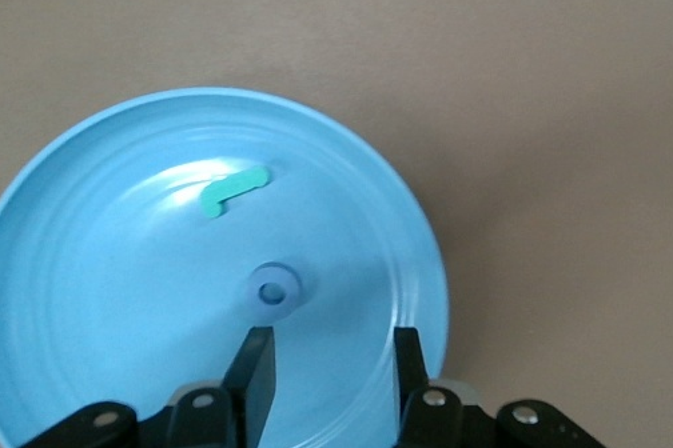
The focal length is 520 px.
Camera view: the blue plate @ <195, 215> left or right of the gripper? Looks like left.
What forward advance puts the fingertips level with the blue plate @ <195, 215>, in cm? I'd say 6.9cm.
